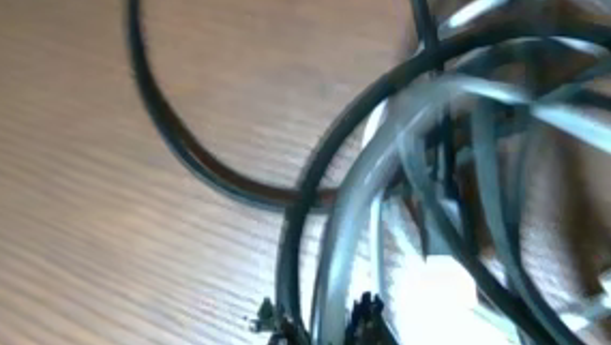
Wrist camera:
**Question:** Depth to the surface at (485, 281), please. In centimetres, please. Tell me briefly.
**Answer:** The surface at (485, 281) sits about 19.2 cm away.

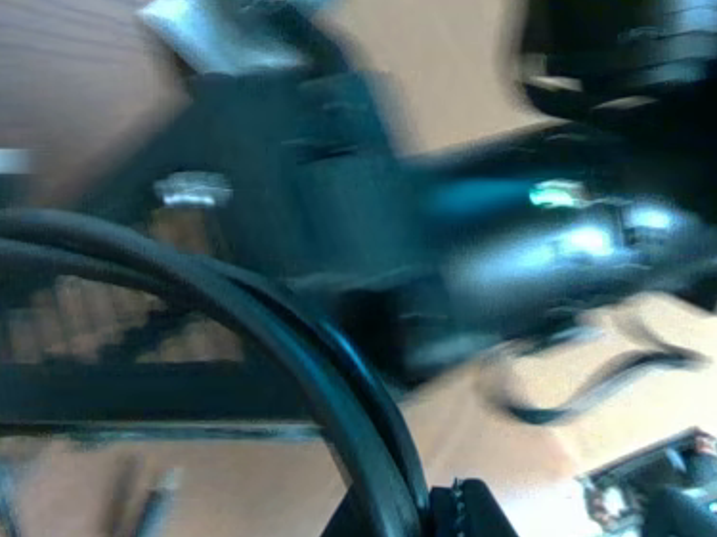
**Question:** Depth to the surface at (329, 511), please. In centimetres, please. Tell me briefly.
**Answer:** The surface at (329, 511) sits about 42.5 cm away.

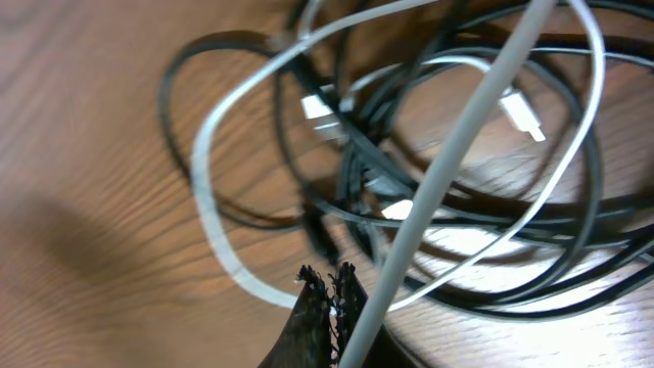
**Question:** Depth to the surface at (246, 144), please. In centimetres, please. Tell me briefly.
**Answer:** The surface at (246, 144) sits about 18.9 cm away.

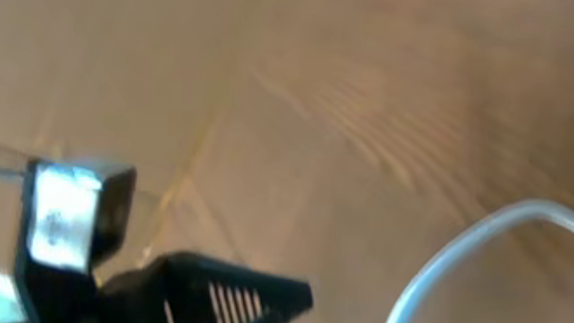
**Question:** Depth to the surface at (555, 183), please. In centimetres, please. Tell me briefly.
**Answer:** The surface at (555, 183) sits about 37.2 cm away.

